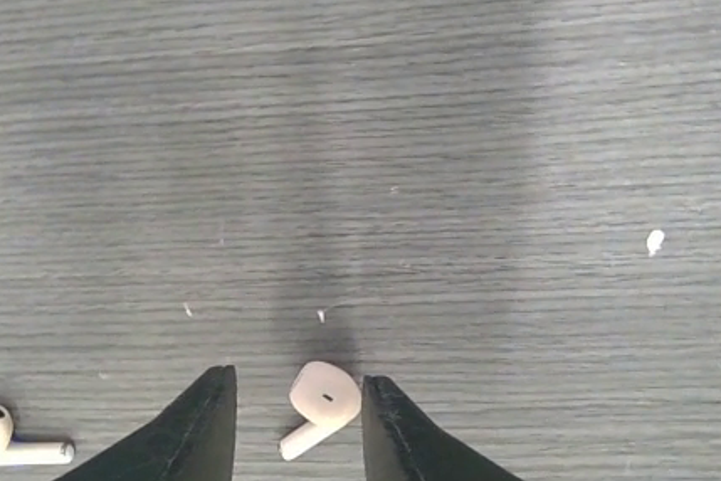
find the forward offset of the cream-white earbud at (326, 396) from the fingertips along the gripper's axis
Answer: 1.0cm.
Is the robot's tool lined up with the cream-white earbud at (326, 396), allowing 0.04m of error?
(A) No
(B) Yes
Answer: B
